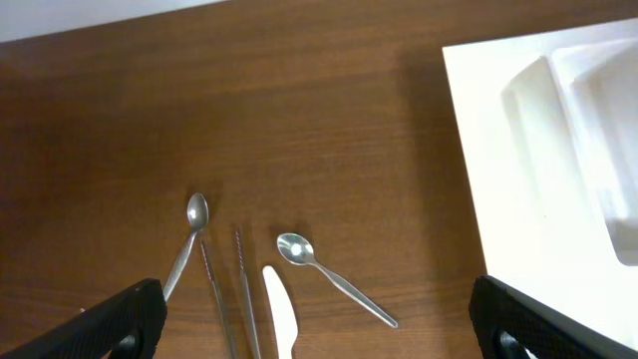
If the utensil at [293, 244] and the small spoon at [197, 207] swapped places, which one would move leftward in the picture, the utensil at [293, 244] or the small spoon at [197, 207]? The utensil.
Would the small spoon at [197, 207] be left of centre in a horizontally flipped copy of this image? No.
